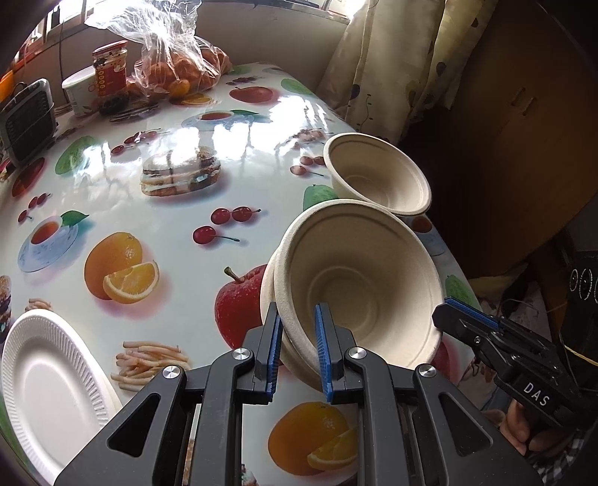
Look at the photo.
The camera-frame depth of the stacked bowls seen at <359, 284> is 18 centimeters.
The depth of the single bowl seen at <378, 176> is 28 centimeters.
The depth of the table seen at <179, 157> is 23 centimeters.
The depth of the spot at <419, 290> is 16 centimeters.
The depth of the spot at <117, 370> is 12 centimeters.
